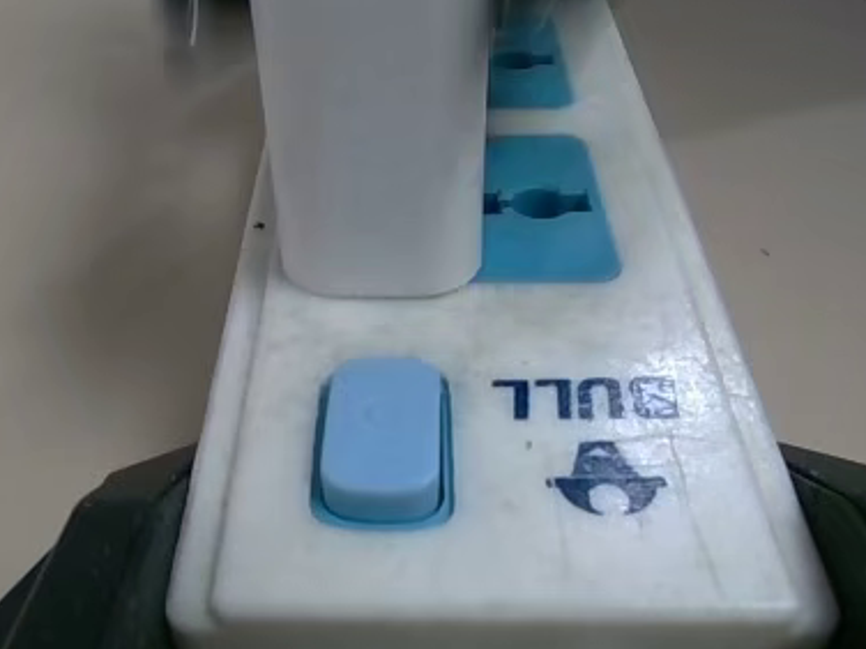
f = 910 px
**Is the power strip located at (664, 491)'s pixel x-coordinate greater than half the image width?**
Yes.

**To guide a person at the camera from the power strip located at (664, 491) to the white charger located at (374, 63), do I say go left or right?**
Left.

